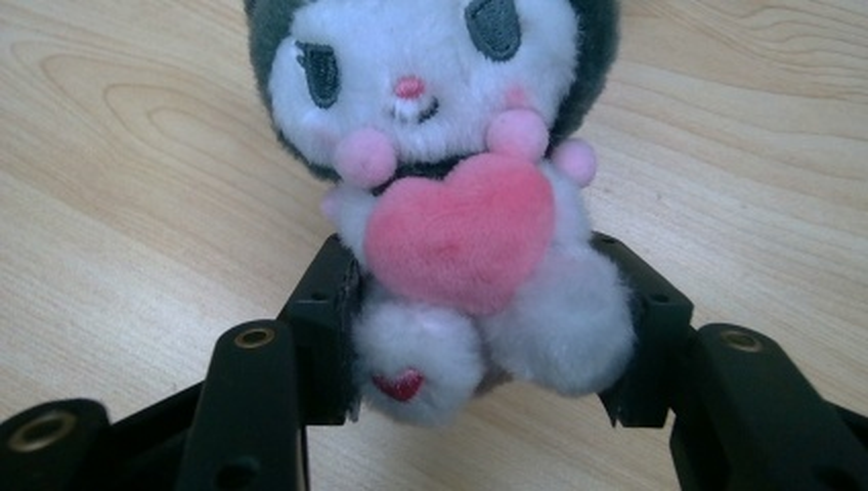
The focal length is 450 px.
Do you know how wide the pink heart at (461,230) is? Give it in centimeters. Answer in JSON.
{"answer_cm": 2.8}
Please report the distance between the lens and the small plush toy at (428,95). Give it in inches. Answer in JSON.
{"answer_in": 2.9}
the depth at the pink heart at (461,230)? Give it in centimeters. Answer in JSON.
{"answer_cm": 6.9}
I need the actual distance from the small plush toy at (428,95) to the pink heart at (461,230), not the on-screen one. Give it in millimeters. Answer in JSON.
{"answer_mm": 24}
